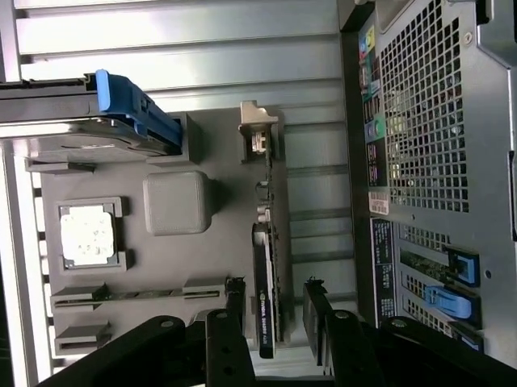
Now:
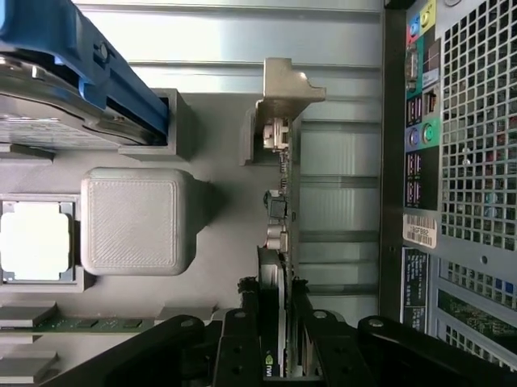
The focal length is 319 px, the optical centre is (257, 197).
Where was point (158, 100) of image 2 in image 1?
[173, 121]
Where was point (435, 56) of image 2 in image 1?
[377, 70]
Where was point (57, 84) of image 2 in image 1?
[123, 126]
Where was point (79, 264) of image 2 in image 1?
[122, 250]
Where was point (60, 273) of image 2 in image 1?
[108, 258]
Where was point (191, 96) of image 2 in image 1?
[196, 113]
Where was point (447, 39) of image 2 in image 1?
[382, 58]
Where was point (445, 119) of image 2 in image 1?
[386, 117]
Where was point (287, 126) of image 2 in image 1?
[264, 136]
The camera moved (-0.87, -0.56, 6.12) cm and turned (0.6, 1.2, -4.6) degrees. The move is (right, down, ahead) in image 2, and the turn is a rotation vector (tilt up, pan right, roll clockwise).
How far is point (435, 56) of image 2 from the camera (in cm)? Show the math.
Match in image 1: (377, 70)
Lens distortion: small
Corrected for the turn = (377, 70) rotated by (-0.6, -1.2, 4.6) degrees = (378, 84)
Parallax in x = 378 − 435 = -57 px
Pixels from centre = 378 − 257 = 121 px
Depth = (focal length × move right − pixels from centre × move ahead) ÷ parallax = (319 × (-0.87) − 121 × 6.12) ÷ (-57) = (-277.53 − 740.52) ÷ (-57) = -1018.05 ÷ (-57) = 17.9 cm
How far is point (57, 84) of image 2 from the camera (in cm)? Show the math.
Match in image 1: (123, 126)
Lens distortion: small
Corrected for the turn = (123, 126) rotated by (-0.6, -1.2, 4.6) degrees = (121, 118)
Parallax in x = 121 − 57 = 64 px
Pixels from centre = 121 − 257 = -136 px
Depth = (focal length × move right − pixels from centre × move ahead) ÷ parallax = (319 × (-0.87) − (-136) × 6.12) ÷ 64 = (-277.53 − (-832.32)) ÷ 64 = 554.79 ÷ 64 = 8.7 cm
